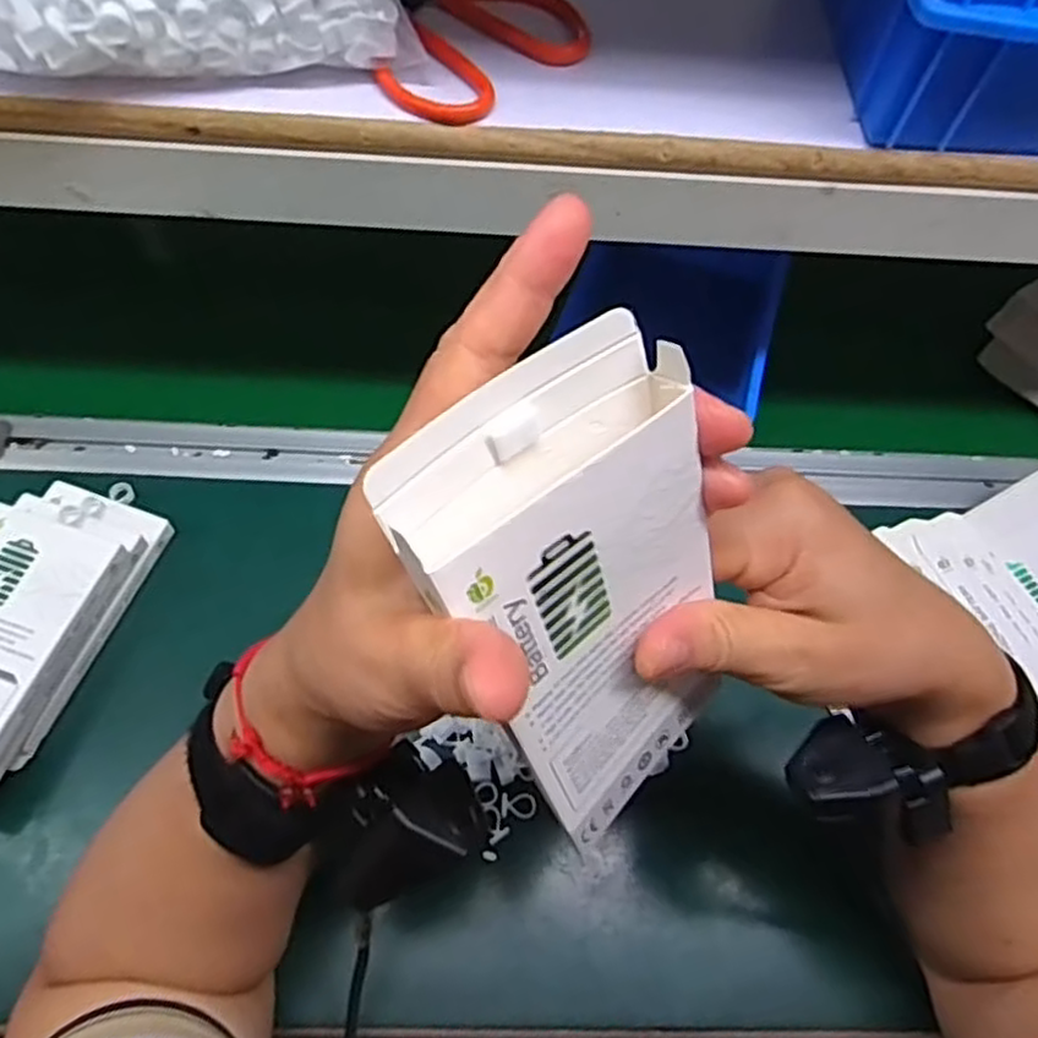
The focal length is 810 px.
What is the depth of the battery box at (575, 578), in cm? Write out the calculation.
Opposite edges: (440, 414), (659, 773)
True size ≈ 11.3 cm
Size in the image = √((659 − 440)² + (773 − 414)²) = 421 px
Depth = focal length × true size / size in the image = 810 × 11.3 / 421 = 21.7 cm
